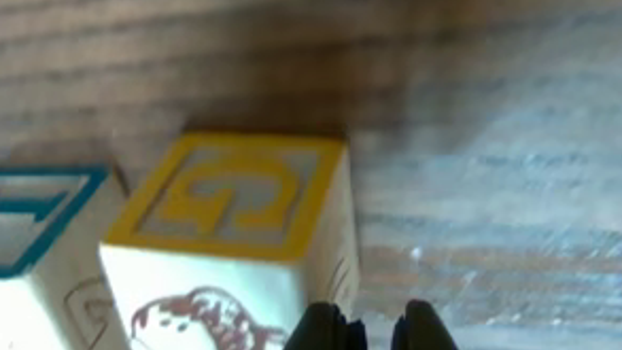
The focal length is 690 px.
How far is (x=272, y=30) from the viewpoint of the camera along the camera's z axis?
105 mm

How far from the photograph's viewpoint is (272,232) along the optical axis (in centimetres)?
9.9

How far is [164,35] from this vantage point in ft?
0.364

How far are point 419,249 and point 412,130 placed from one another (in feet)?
0.081

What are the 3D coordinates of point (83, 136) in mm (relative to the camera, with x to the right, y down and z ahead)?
(-41, -7, 129)

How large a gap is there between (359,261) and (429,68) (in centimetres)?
4.3

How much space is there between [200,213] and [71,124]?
40 mm

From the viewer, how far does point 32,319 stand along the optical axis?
113mm

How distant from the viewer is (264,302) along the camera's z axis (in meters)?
0.098

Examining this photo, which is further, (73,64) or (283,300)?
(73,64)

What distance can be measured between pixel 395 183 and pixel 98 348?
0.059m

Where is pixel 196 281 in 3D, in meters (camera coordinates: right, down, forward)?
(-0.016, 0.014, 0.099)

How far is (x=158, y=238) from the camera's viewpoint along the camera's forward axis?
0.328 feet

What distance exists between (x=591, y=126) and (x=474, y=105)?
0.69 inches

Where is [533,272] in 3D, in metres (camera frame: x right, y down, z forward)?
(0.039, 0.017, 0.120)

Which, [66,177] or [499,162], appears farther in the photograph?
[66,177]

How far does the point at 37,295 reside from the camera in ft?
0.364

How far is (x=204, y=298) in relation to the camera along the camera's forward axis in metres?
0.100

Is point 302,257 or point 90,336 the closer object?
point 302,257

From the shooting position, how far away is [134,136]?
12.6 cm

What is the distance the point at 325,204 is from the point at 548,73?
1.50 inches
